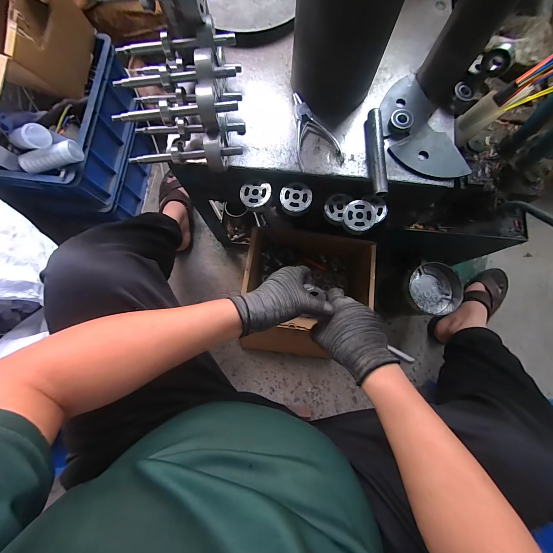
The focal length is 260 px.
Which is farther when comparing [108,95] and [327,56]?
[108,95]

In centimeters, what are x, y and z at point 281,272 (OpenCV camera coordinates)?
(0.8, -0.7, 41.4)

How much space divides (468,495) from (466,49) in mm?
566

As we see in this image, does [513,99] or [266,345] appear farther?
[266,345]

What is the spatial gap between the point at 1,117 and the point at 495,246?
120.2 cm

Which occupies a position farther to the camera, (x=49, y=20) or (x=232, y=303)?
(x=49, y=20)

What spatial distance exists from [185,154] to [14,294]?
0.429 meters

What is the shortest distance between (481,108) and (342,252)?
42.3 centimetres

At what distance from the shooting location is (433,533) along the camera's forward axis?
28.0 cm

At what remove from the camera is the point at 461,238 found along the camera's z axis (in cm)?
78.5

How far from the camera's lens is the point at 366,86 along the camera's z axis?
410 mm

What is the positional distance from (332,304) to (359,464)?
0.250 metres

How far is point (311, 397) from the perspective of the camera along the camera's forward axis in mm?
775

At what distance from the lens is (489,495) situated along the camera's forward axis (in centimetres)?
27.5

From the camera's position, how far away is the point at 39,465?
203mm

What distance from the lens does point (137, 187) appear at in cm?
86.2

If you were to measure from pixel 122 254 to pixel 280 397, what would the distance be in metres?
0.610

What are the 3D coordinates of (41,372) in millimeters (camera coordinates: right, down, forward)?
(-221, 90, 246)

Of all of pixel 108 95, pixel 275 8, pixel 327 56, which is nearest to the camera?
pixel 327 56

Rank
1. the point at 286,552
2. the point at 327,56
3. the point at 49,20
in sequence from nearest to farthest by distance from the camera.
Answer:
the point at 286,552 < the point at 327,56 < the point at 49,20

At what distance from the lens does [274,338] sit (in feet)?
2.586

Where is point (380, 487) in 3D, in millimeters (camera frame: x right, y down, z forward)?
(144, 293, 362)

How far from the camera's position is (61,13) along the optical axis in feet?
1.787
